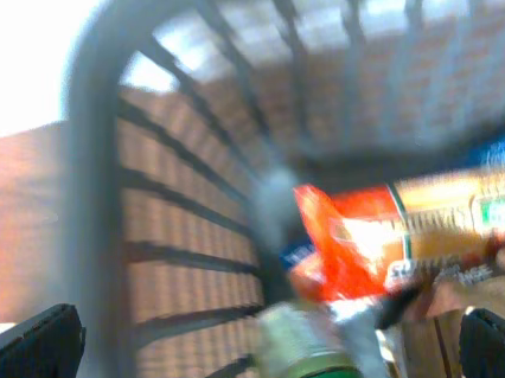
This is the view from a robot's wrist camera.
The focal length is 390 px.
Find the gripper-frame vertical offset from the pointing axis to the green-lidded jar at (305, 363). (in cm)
down by 12.7 centimetres
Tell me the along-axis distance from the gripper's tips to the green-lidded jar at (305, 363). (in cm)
9.6 centimetres
